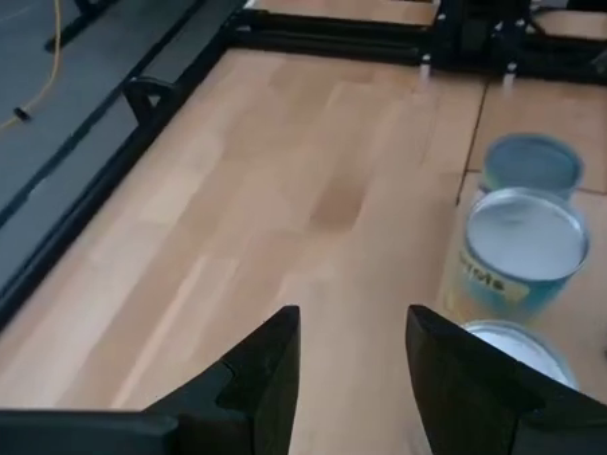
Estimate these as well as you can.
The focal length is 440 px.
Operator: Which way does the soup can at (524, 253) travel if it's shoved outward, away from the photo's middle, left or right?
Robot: Right
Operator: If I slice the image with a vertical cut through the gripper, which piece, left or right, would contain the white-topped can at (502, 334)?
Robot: Right
